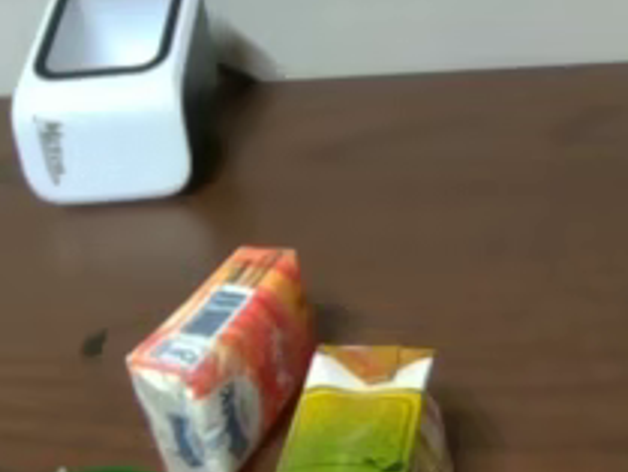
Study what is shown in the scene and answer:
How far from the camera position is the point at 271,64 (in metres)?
0.636

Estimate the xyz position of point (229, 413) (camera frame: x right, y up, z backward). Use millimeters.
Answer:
(-26, -58, -329)

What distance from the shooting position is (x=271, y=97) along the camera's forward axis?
61.7 centimetres

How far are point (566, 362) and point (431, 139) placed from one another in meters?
0.205

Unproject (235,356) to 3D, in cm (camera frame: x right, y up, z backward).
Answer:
(-2.4, -3.9, -32.8)

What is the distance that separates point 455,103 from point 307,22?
0.112 m

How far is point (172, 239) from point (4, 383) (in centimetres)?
11.1

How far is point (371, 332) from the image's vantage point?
39.9cm

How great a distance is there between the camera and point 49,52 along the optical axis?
1.756 feet

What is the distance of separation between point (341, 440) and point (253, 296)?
8.9 cm

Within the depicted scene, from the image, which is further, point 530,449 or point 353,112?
point 353,112

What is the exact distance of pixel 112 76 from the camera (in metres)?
0.507

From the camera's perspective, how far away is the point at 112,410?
15.16 inches

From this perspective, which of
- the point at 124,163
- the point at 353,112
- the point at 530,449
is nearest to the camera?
the point at 530,449

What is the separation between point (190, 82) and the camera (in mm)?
519

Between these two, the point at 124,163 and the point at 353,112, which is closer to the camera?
the point at 124,163

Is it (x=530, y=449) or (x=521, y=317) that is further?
(x=521, y=317)

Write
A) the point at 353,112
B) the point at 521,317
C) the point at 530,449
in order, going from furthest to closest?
the point at 353,112 > the point at 521,317 > the point at 530,449

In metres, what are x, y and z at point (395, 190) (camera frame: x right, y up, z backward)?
(0.043, 0.023, -0.493)

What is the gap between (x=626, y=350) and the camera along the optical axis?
36.1 centimetres

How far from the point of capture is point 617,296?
0.389m

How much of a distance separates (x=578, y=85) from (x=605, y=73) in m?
0.022

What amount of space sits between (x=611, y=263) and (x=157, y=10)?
11.12 inches
